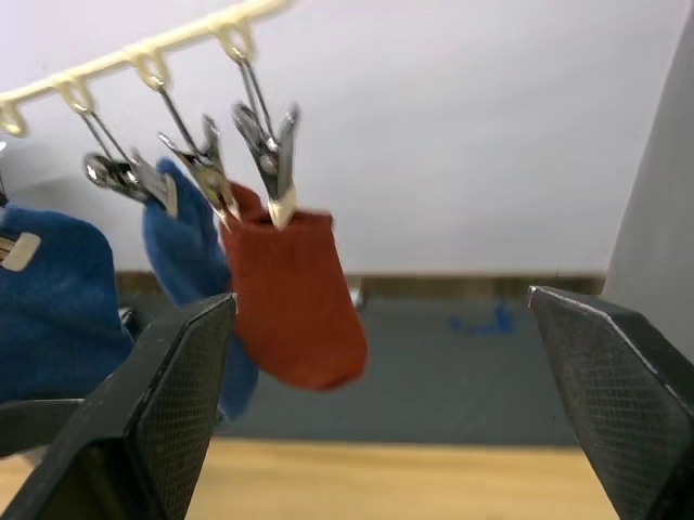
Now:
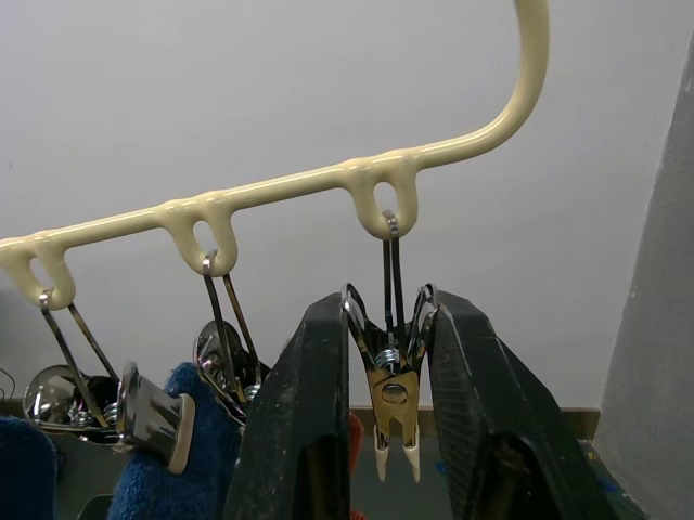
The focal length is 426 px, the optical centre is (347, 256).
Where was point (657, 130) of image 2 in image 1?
out of view
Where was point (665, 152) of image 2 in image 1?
out of view
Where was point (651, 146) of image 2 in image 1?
out of view
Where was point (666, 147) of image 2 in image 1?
out of view
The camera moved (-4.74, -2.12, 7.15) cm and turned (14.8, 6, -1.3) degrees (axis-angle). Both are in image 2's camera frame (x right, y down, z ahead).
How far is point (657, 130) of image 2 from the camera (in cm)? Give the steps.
Match in image 1: out of view, so can't triangulate
Depth ≈ 66.7 cm
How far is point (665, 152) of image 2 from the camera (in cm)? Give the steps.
Match in image 1: out of view, so can't triangulate
Depth ≈ 67.0 cm
